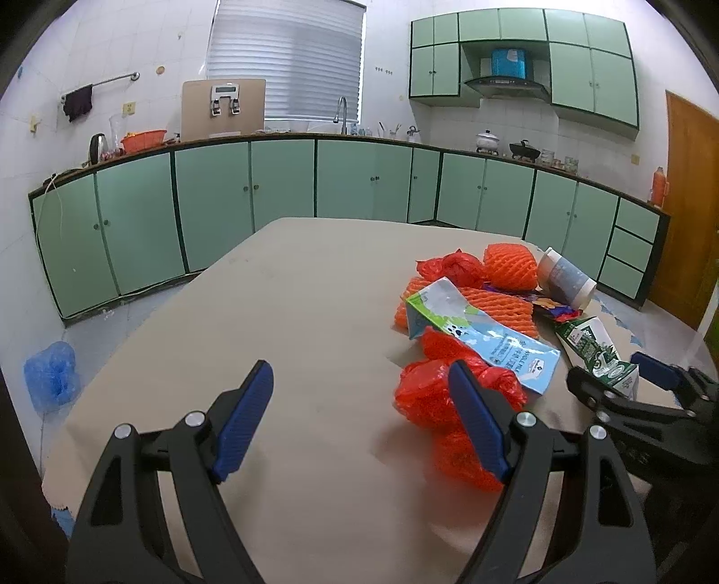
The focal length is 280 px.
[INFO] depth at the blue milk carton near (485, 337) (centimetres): 18.0
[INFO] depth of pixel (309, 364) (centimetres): 20.0
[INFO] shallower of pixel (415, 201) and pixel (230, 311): pixel (230, 311)
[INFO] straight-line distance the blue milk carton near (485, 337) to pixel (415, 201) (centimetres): 238.6
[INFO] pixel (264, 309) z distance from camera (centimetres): 26.2
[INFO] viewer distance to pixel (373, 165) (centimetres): 188.9
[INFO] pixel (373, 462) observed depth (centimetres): 13.1
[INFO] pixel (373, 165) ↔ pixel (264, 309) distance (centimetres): 190.6
